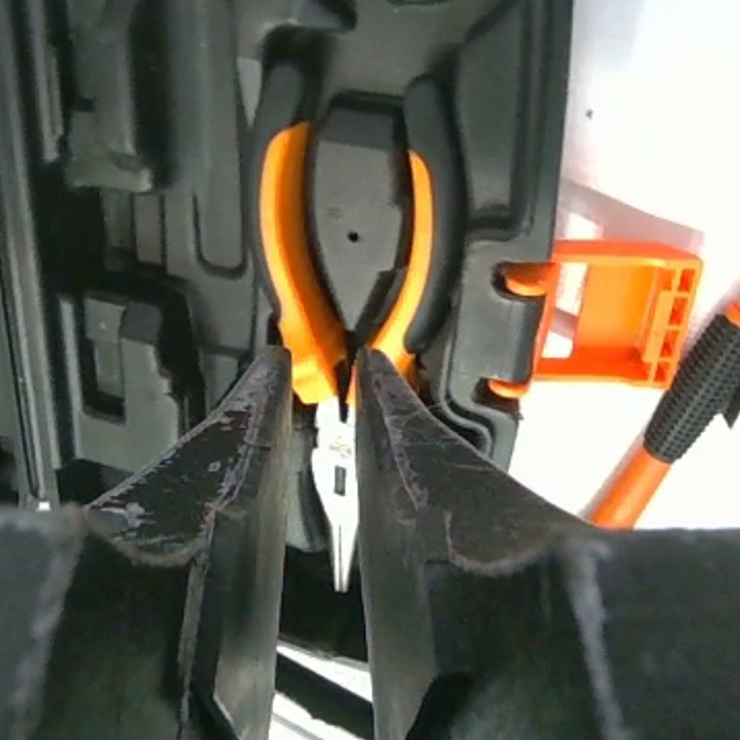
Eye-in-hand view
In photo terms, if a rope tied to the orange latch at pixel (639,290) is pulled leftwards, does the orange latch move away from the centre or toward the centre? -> toward the centre
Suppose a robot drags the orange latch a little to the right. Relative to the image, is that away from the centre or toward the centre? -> away from the centre
